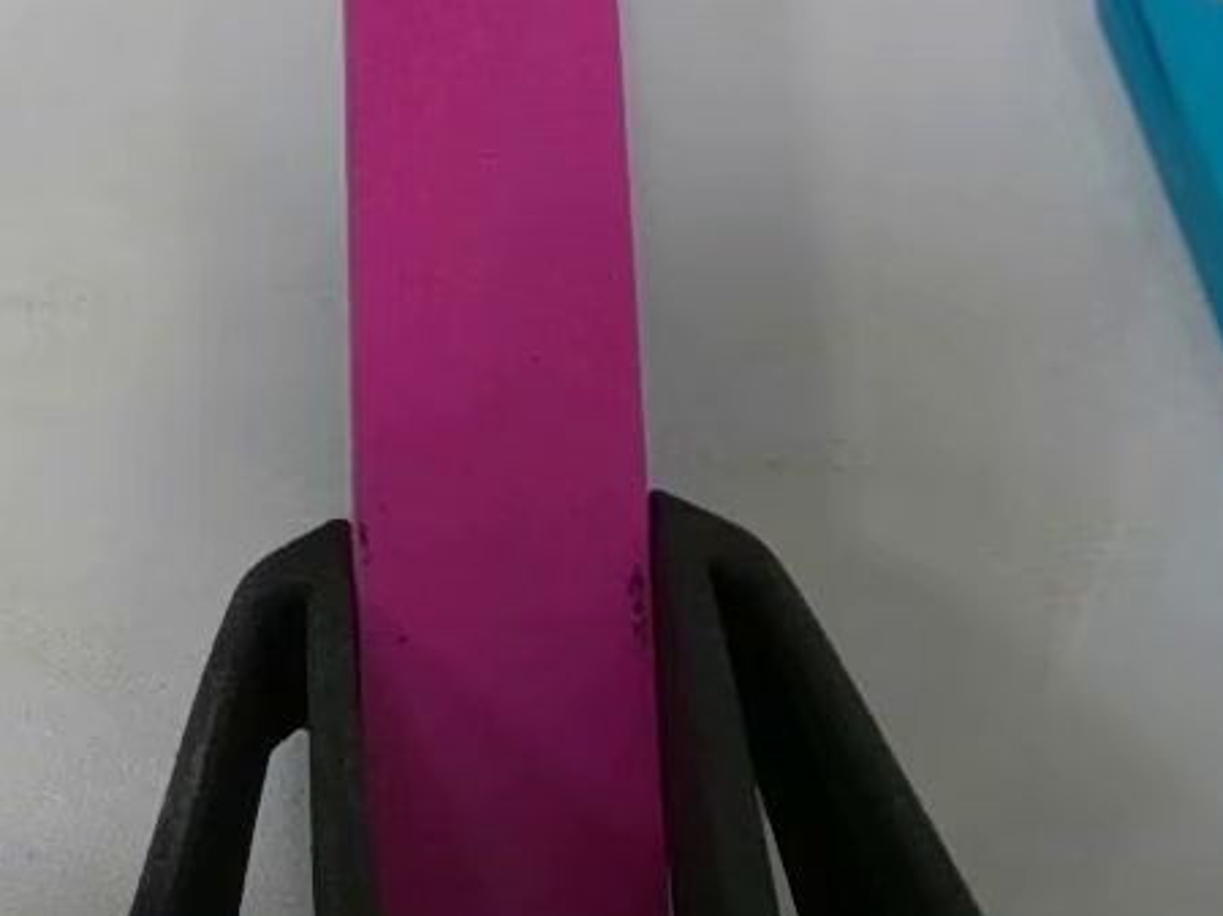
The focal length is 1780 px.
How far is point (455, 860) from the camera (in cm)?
11.8
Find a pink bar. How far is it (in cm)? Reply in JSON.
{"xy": [498, 360], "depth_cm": 12.4}
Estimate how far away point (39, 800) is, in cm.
13.5
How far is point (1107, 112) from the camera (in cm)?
14.4
